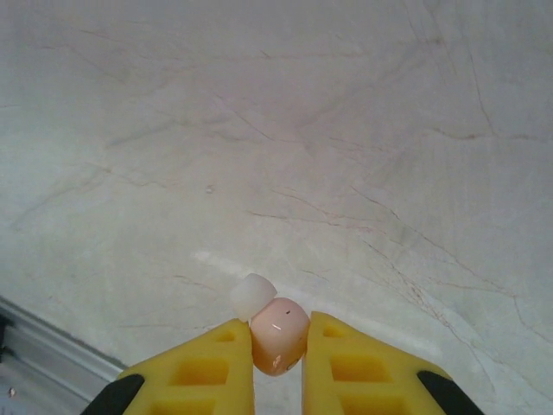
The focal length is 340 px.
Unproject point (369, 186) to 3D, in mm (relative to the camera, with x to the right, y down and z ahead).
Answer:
(57, -13, 199)

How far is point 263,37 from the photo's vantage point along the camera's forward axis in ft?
0.688

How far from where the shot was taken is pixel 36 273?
298mm

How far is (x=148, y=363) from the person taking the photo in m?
0.067

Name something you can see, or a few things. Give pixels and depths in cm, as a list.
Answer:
- held pink earbud [280, 324]: 8.0 cm
- bare table [346, 130]: 20.0 cm

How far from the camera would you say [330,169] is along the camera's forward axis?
206 mm

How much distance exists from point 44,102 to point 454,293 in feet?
1.079

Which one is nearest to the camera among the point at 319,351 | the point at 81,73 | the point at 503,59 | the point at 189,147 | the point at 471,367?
the point at 319,351

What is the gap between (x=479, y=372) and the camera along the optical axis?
191 millimetres

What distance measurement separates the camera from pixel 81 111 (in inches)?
10.32

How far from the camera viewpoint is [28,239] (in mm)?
297

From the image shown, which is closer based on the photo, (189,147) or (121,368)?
(189,147)

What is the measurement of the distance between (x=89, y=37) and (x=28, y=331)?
10.36 inches

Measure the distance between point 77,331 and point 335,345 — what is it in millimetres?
292

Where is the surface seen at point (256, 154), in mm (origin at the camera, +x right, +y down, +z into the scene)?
(-11, -35, 220)

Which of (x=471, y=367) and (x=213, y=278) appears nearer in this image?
(x=471, y=367)

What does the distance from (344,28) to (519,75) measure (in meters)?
0.094

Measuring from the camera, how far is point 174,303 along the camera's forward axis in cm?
25.3
